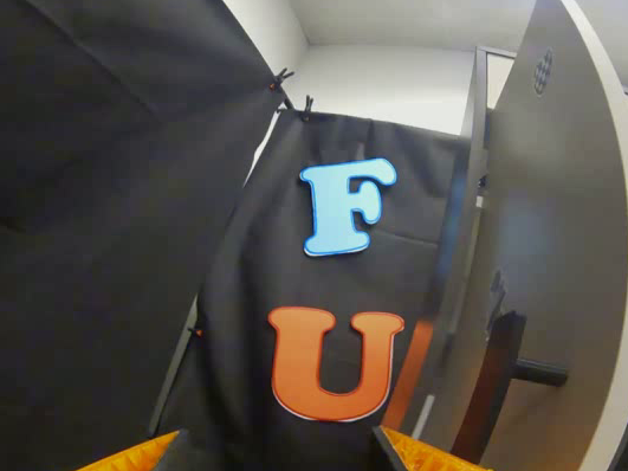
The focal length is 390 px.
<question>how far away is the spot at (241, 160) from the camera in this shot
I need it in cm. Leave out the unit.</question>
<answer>110.9</answer>
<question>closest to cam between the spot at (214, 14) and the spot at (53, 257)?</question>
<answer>spot at (53, 257)</answer>
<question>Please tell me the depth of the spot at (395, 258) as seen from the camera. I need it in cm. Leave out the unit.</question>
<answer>98.8</answer>
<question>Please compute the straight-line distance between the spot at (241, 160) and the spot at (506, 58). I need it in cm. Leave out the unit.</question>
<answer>80.9</answer>
